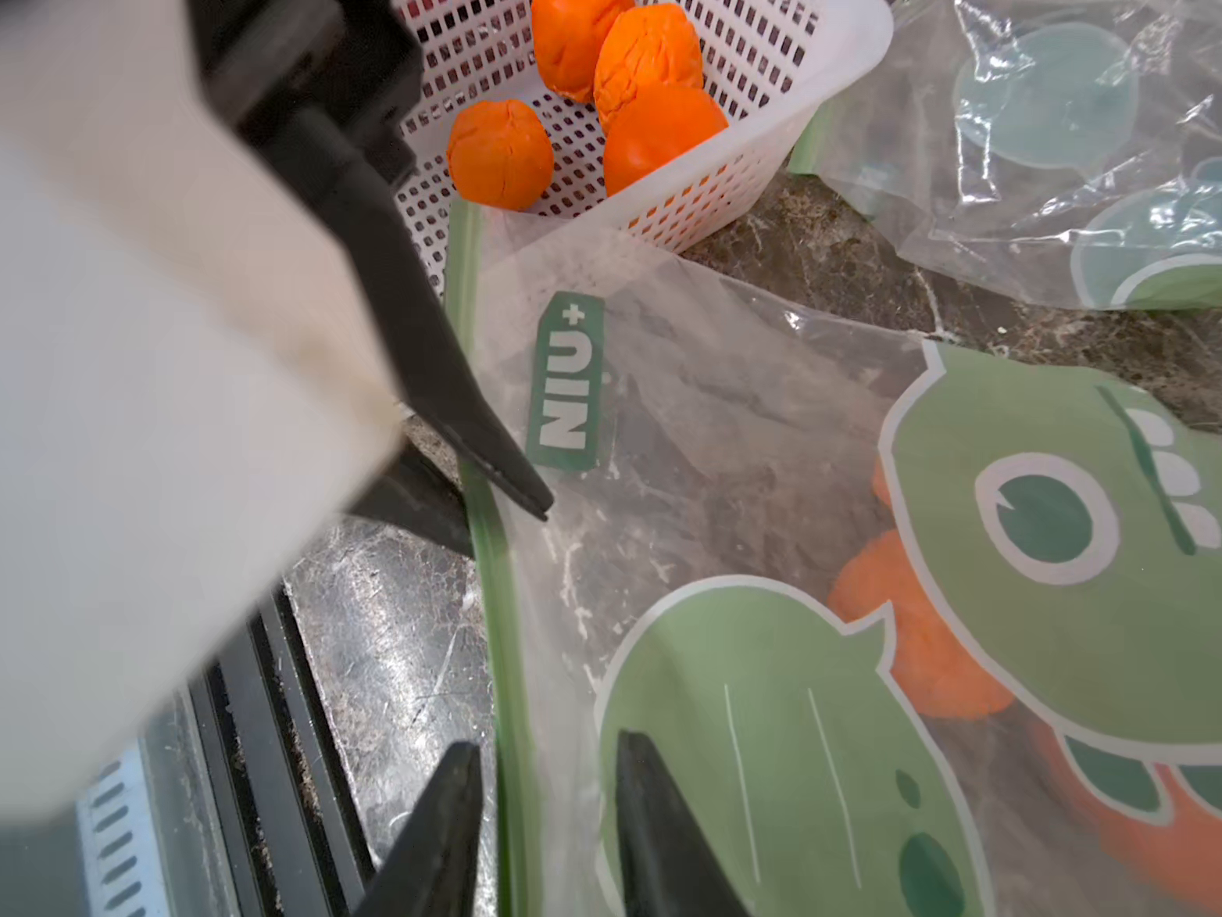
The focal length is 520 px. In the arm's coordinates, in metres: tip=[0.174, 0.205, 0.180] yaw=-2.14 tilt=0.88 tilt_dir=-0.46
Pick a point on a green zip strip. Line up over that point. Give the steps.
Green zip strip: at (484, 516)
Spot straight below the gripper: (595, 731)
Offset right in the image ≈ -0.018 m
Offset up in the image ≈ 0.049 m
Image right, in the arm's axes = (cos(yaw), sin(yaw)) = (cos(-2.14), sin(-2.14)) = (-0.539, -0.842)
Image up, in the arm's axes = (-sin(yaw), cos(yaw)) = (0.842, -0.539)
Move = offset right × image right + offset up × image up = -0.018 × (-0.539, -0.842) + 0.049 × (0.842, -0.539) = (0.051, -0.011) m
New position = tip + move = (0.174, 0.205) + (0.051, -0.011) = (0.225, 0.194) m
Distance to move = √(0.051² + (-0.011)²) = 0.052 m
Lined up before the move (within 0.02 m)? 0.052 ≥ 0.02, so no
